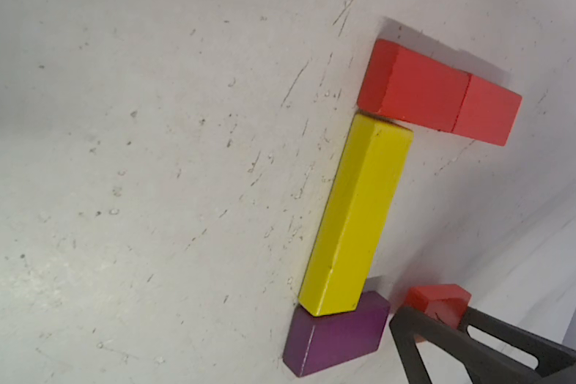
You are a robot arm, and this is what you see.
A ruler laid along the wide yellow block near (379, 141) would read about 3.5 inches.
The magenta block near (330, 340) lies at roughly 9.5 inches from the camera.
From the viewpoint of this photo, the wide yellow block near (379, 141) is 8.6 inches away.
